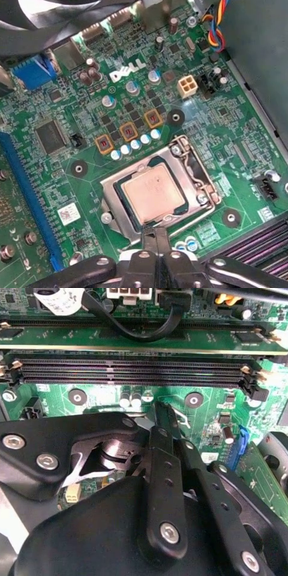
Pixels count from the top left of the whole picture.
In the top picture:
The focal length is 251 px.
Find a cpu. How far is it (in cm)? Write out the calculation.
Pixel: (154, 195)
Opposite edges: (131, 206), (175, 183)
Apparent span = sqrt((175 - 131)^2 + (206 - 183)^2) = 50 px
True span ≈ 3.2 cm
Depth = focal length * true span / apparent span = 251 * 3.2 / 50 = 16.1 cm
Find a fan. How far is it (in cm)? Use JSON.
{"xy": [54, 32], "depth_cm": 12.7}
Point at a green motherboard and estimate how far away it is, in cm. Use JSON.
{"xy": [62, 98], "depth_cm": 18.0}
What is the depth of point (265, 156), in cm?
16.8
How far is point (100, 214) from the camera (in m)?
0.169
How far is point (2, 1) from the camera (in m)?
0.102
